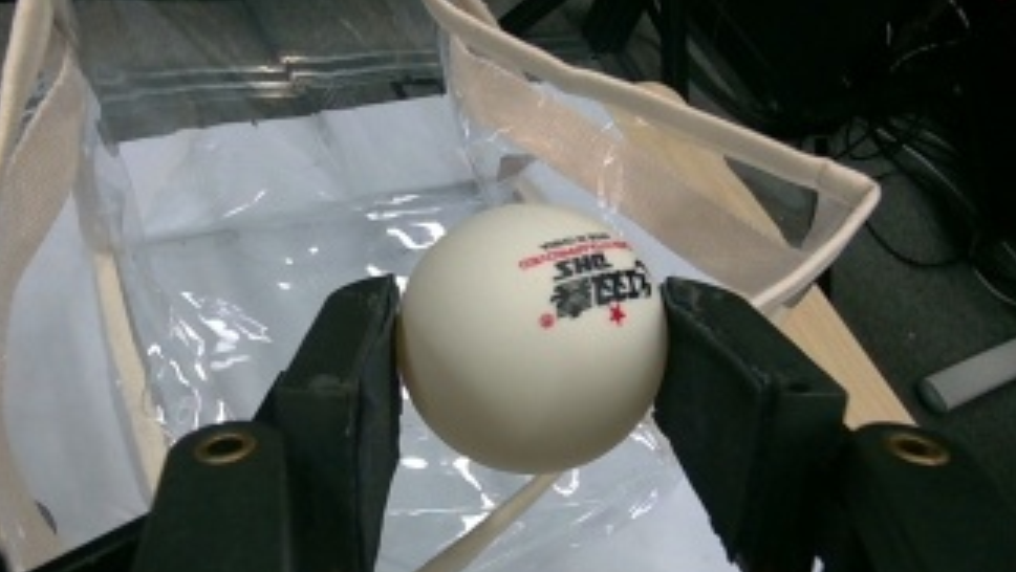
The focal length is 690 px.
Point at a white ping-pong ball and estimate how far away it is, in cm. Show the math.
Position in the image: (533, 312)
Edges: (401, 339), (665, 339)
Size in the image = 665 - 401 = 264 px
Physical size ≈ 3.4 cm
Distance = focal length * physical size / size in the image = 690 * 3.4 / 264 = 8.9 cm
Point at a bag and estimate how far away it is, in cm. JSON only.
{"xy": [177, 240], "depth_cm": 35.8}
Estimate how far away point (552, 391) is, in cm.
8.0
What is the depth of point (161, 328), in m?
0.33
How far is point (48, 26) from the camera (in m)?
0.17
